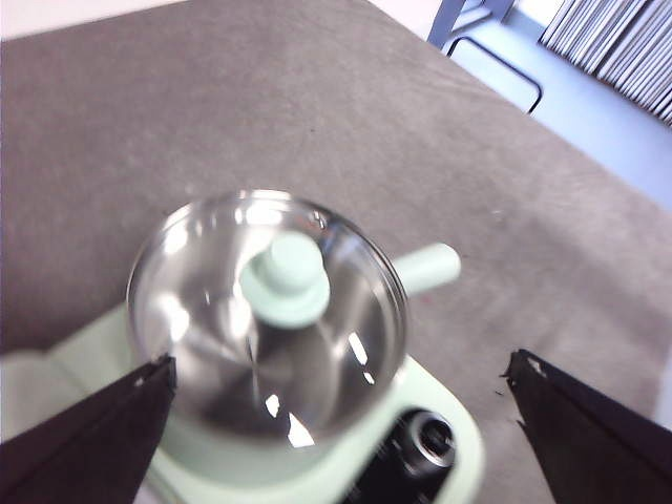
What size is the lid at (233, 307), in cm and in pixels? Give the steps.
Real size ≈ 15.4 cm
Edges: (130, 283), (404, 348)
Size in pixels = √((404 - 130)² + (348 - 283)²) = 282 px
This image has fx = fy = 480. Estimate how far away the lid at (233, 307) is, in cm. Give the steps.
Depth = focal length × real size / size in pixels = 480 × 15.4 / 282 = 26.2 cm
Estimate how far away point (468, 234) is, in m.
0.572
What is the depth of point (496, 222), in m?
0.601
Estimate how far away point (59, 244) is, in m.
0.408
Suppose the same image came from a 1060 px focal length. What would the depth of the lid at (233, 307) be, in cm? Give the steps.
Depth = focal length × real size / size in pixels = 1060 × 15.4 / 282 = 57.9 cm
